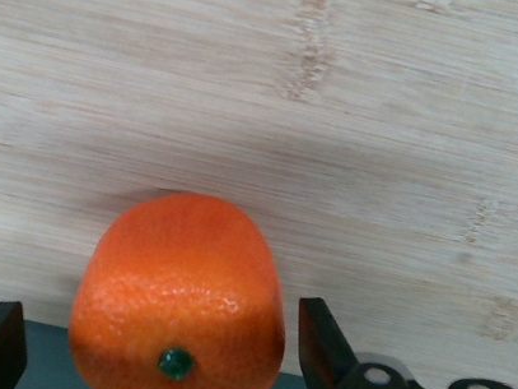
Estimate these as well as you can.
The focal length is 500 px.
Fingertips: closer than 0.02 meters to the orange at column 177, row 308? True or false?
False.
